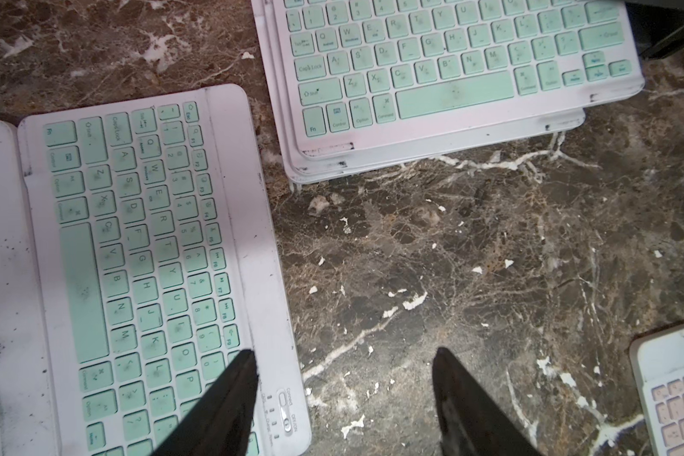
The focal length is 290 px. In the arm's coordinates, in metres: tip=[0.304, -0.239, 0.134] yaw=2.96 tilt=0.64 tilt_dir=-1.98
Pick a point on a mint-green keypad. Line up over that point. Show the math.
Mint-green keypad: at (183, 353)
Going straight down, the gripper lands at: (316, 300)
Offset right in the image ≈ -0.088 m
Offset up in the image ≈ -0.028 m
Image right, in the arm's axes = (cos(yaw), sin(yaw)) = (cos(2.96), sin(2.96)) = (-0.984, 0.181)
Image up, in the arm's axes = (-sin(yaw), cos(yaw)) = (-0.181, -0.984)
Move = offset right · image right + offset up · image up = -0.088 · (-0.984, 0.181) + (-0.028) · (-0.181, -0.984) = (0.092, 0.012) m
New position = tip + move = (0.304, -0.239) + (0.092, 0.012) = (0.396, -0.227) m
Length of the move = √(0.092² + 0.012²) = 0.093 m
Lined up before moving (within 0.02 m)? 0.093 ≥ 0.02, so no
